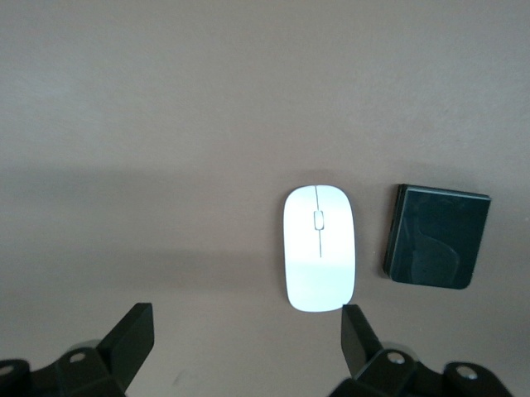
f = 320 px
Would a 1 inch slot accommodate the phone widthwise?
no

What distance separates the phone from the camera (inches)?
10.7 inches

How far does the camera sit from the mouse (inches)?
10.2 inches

